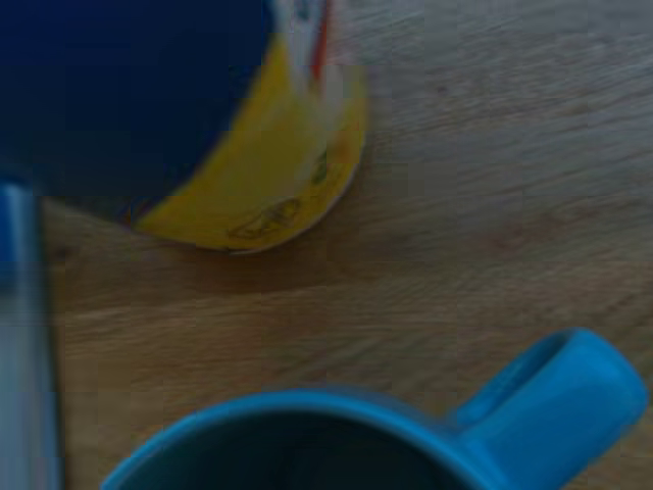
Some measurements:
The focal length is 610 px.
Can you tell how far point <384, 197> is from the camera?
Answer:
Approximately 0.207 meters.
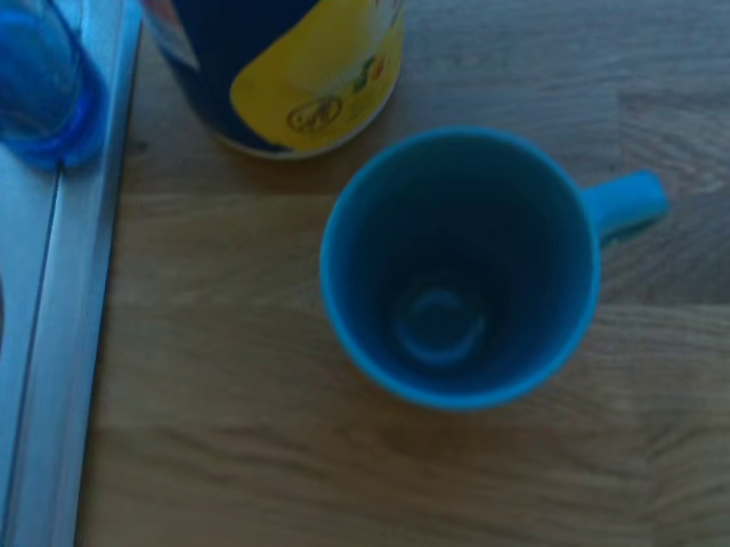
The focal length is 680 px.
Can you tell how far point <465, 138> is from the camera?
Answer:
Approximately 0.203 meters.
